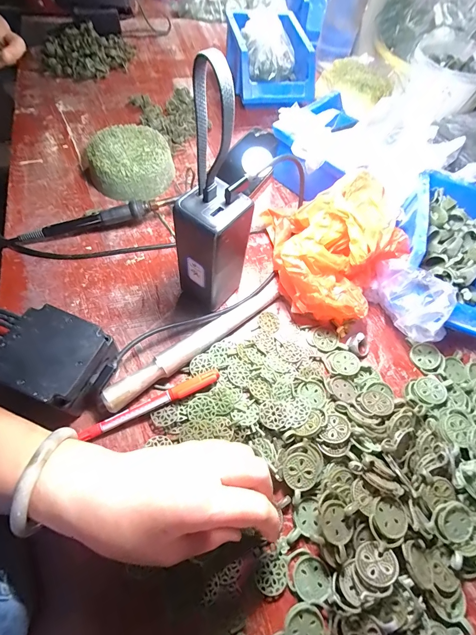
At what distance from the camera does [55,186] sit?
1.423 feet

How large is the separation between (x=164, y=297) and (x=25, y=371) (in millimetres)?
154

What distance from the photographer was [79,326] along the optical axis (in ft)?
0.950

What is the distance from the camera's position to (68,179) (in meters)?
0.443

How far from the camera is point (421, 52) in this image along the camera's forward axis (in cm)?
46.2

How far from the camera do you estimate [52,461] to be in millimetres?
217

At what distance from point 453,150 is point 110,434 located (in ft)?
1.656

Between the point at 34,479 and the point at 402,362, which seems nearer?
the point at 34,479

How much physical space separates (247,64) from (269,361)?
50.7 cm

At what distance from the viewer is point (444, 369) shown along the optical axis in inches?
13.70

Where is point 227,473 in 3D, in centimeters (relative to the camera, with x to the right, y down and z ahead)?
(-0.7, 10.6, 21.9)

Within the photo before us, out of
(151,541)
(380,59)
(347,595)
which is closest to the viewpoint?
(151,541)

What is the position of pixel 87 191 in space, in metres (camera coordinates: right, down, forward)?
(-0.203, -0.169, 0.432)

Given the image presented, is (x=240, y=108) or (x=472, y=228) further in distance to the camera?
(x=240, y=108)

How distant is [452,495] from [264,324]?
0.740ft

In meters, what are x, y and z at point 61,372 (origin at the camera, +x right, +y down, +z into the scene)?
(-0.146, 0.045, 0.264)

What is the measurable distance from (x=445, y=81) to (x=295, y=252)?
1.243ft

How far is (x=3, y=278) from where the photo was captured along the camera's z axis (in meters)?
0.360

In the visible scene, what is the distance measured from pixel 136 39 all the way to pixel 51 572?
2.965 feet

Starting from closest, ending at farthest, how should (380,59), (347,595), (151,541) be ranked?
(151,541), (347,595), (380,59)

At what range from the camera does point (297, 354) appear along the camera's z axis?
343 mm

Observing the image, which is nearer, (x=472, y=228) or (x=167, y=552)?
(x=167, y=552)

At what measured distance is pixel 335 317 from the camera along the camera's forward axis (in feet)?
1.137
